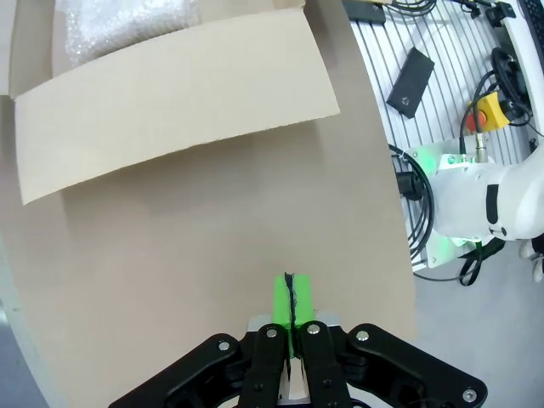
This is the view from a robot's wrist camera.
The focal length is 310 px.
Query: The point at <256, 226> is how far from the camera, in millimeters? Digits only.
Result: 383
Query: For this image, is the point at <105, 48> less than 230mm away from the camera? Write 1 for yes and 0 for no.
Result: 0
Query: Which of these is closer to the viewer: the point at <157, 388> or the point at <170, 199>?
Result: point at <157, 388>
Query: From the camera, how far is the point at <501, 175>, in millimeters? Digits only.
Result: 359
